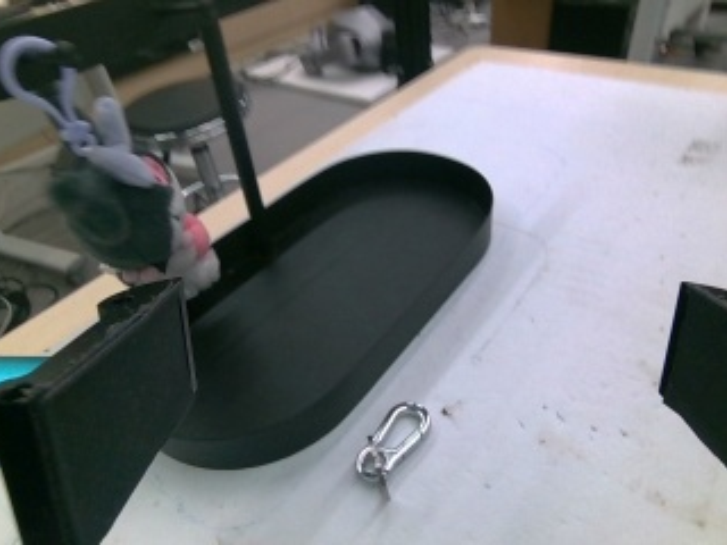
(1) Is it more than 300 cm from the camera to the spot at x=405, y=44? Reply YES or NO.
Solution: NO
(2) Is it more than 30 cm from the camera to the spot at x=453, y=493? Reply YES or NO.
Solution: NO
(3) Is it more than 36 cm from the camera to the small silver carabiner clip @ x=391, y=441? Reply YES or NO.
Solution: NO
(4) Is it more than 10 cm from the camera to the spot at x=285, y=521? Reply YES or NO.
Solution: YES
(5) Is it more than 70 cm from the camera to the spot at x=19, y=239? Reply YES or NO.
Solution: YES
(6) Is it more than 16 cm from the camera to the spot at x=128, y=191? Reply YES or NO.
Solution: YES
